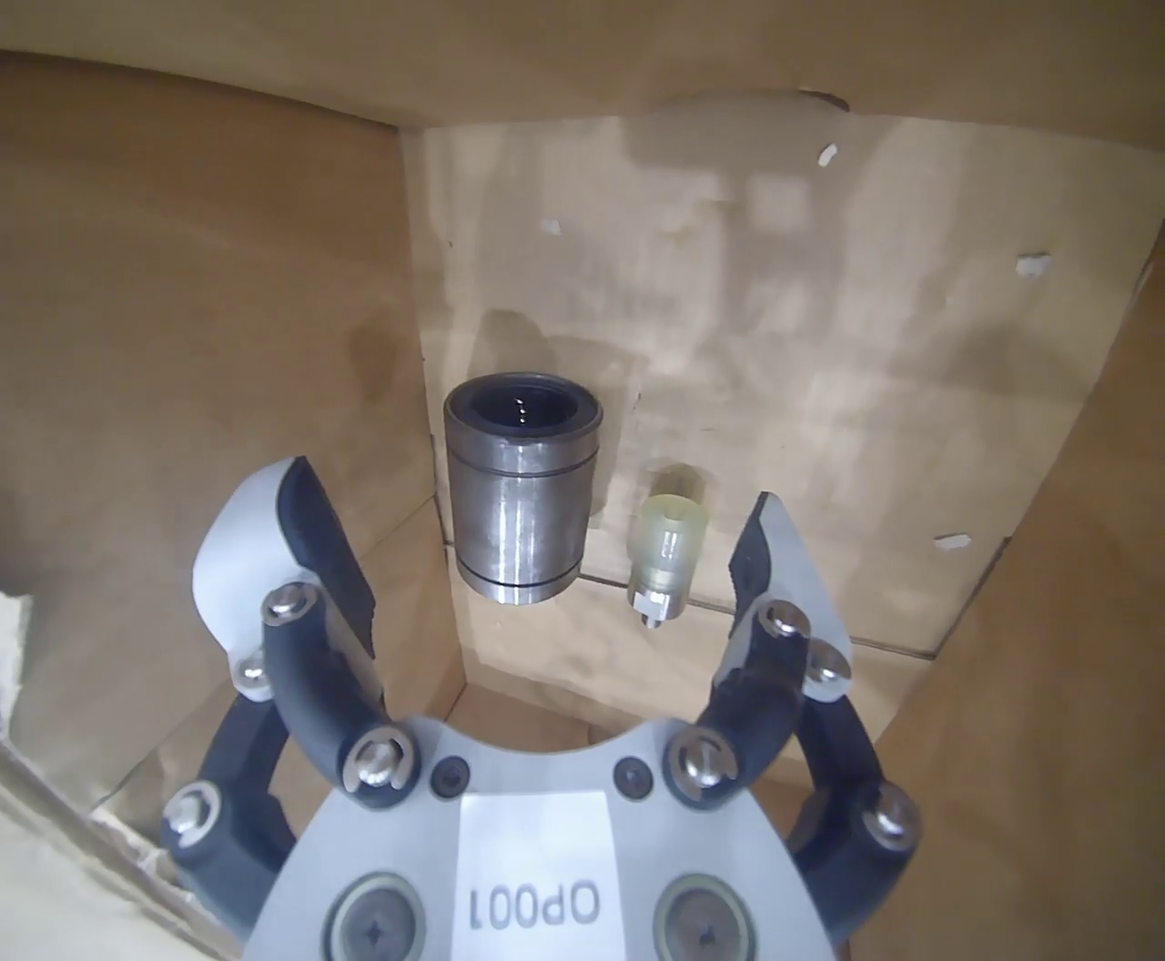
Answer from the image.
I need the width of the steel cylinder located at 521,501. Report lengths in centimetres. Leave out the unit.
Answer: 4
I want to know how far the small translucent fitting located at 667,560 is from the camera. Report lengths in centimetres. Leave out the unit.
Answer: 17
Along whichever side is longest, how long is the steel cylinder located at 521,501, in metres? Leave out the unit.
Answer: 0.08
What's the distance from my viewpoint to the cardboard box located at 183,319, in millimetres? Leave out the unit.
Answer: 97
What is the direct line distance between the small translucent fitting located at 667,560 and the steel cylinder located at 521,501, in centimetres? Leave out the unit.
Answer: 7
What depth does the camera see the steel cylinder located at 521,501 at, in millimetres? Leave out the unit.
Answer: 129
